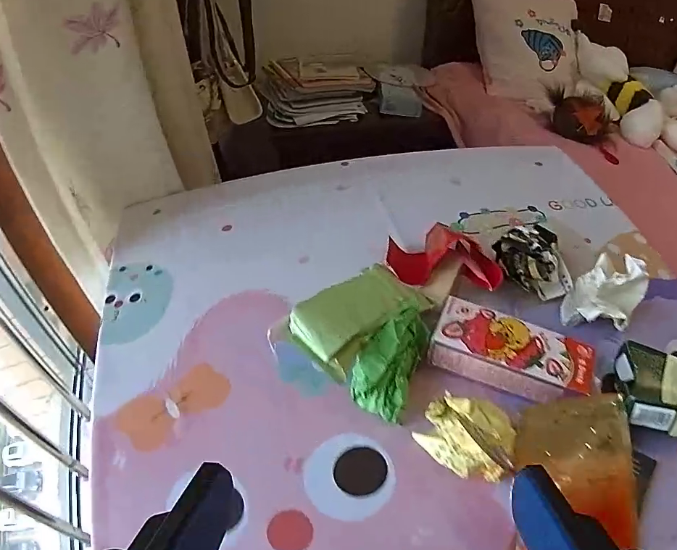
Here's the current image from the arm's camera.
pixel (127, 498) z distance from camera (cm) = 29
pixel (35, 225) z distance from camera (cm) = 55
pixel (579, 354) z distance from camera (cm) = 32
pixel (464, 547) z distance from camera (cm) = 26
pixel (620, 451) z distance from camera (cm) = 26
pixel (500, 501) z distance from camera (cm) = 28
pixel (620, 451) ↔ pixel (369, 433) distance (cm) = 19
